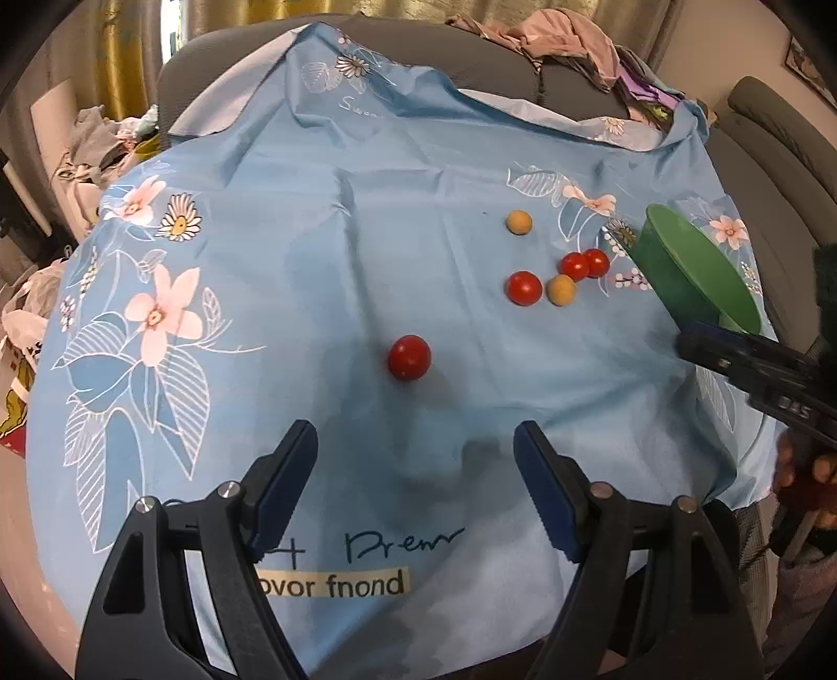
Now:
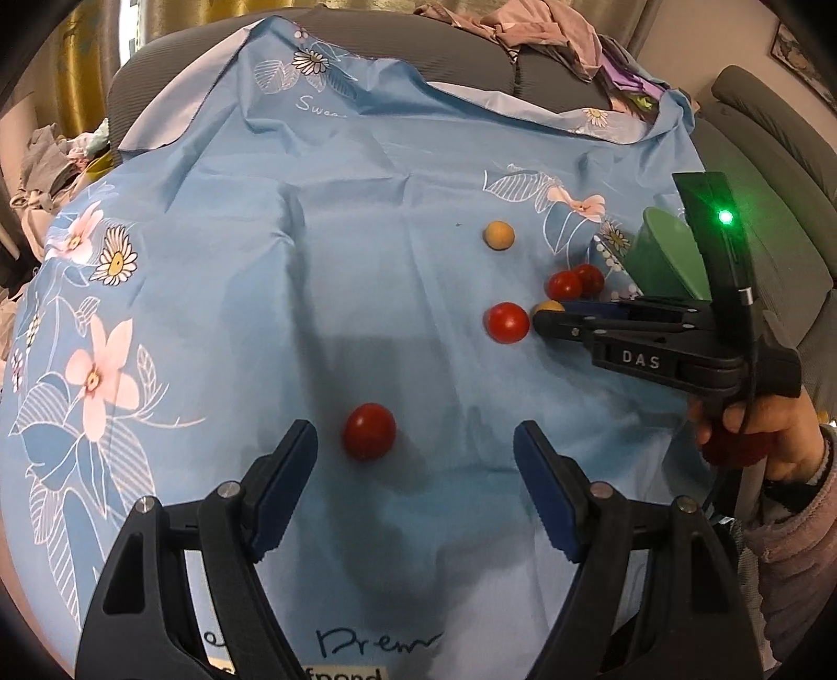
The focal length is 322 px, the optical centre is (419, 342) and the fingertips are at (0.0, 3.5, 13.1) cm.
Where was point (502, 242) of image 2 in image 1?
[521, 228]
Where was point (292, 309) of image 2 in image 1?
[351, 263]
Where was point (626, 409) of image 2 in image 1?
[629, 367]
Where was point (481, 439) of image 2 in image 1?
[500, 377]
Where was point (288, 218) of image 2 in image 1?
[343, 196]
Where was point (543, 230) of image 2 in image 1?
[558, 221]
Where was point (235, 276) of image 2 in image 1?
[297, 237]
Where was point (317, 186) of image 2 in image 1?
[364, 173]
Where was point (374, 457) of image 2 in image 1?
[412, 378]
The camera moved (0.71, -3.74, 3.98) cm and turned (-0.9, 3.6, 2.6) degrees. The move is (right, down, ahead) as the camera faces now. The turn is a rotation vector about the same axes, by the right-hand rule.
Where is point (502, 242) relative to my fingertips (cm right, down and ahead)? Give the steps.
In image 1: (521, 228)
Lens distortion: too large to triangulate
Depth by eye ≈ 26.3 cm
Right of the camera ≈ 7.1 cm
Down from the camera ≈ -8.6 cm
From the fingertips = (right, down, depth) - fingertips = (7.1, -8.6, 26.3) - (0.0, 3.5, 13.1) = (7.1, -12.1, 13.2) cm
Would closing now pinch that exact spot? no
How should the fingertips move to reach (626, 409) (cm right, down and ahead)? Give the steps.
In image 1: (629, 367)
Lens distortion: too large to triangulate
Depth by eye ≈ 19.5 cm
Right of the camera ≈ 15.1 cm
Down from the camera ≈ 4.9 cm
From the fingertips = (right, down, depth) - fingertips = (15.1, 4.9, 19.5) - (0.0, 3.5, 13.1) = (15.1, 1.4, 6.4) cm
Would closing now pinch that exact spot? no
